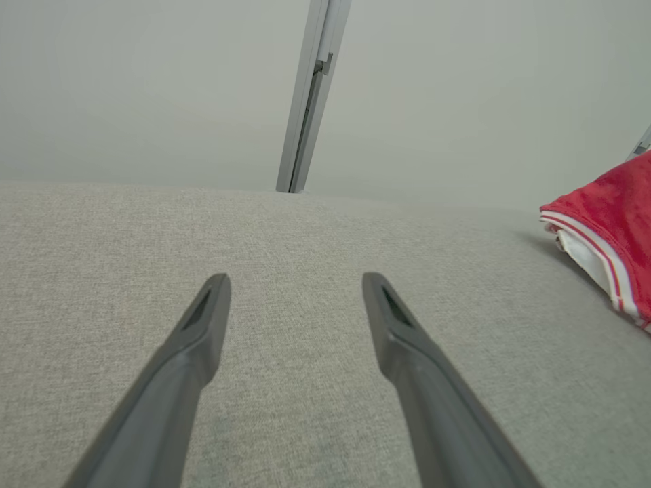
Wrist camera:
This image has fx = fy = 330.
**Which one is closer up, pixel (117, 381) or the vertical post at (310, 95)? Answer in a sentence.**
Of pixel (117, 381) and the vertical post at (310, 95), the shallower in depth is pixel (117, 381).

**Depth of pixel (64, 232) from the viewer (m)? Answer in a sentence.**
Pixel (64, 232) sits 0.223 meters from the camera.

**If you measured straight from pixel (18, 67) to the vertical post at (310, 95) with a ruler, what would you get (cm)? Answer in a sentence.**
The distance separating pixel (18, 67) and the vertical post at (310, 95) is roughly 45.8 centimeters.

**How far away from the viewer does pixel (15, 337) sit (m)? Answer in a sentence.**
Pixel (15, 337) sits 0.143 meters from the camera.

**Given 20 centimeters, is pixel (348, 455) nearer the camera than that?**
Yep

